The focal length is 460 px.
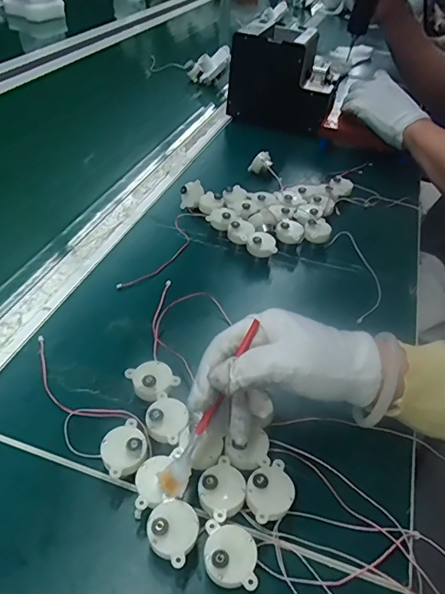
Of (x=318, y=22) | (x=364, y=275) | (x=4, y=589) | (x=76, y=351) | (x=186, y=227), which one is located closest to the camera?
(x=4, y=589)

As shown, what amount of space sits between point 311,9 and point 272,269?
1386 mm

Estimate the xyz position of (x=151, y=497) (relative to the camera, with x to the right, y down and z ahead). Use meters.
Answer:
(-0.047, 0.132, 0.301)

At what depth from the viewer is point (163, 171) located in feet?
2.231

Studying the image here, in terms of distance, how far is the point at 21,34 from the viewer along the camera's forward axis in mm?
1292

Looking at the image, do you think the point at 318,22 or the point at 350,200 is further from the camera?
the point at 318,22

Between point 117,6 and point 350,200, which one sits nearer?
point 350,200

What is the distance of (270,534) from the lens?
1.017 feet

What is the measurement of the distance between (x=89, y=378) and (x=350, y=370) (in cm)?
22.2

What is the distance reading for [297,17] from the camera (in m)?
1.581

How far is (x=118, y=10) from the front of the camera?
1.719m

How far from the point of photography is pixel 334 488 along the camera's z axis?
0.335m

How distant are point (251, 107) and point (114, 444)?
2.147 feet

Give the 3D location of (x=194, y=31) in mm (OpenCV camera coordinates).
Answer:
(-145, -1379, 2379)

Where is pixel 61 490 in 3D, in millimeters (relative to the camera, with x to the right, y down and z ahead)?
(-114, 137, 325)

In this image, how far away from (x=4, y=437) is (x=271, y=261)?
33.3 centimetres

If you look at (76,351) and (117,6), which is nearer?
(76,351)

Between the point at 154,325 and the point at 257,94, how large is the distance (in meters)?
0.521

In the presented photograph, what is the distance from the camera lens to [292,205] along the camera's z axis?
57.7cm

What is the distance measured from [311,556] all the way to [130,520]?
4.88 inches

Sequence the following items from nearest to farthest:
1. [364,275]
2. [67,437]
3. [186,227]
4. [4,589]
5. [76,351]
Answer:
[4,589] → [67,437] → [76,351] → [364,275] → [186,227]

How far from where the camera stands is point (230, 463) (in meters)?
0.325

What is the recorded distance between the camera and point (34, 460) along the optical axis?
1.115 feet
